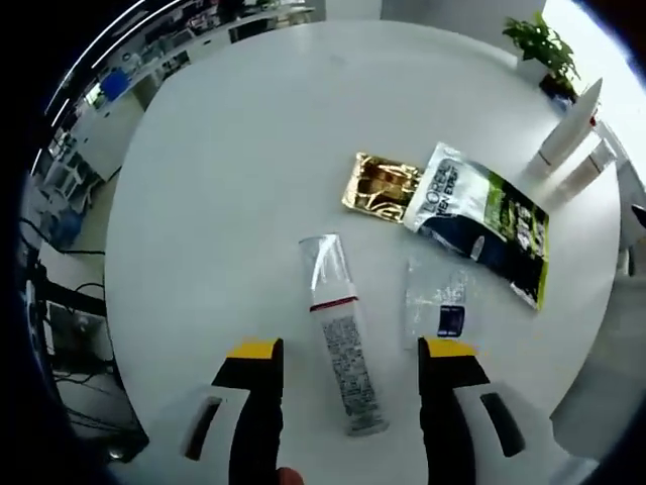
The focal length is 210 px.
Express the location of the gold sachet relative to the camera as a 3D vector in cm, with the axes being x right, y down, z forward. [3.0, -5.0, 16.6]
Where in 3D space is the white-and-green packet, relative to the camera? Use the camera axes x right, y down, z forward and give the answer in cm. [12.7, -2.8, 15.6]
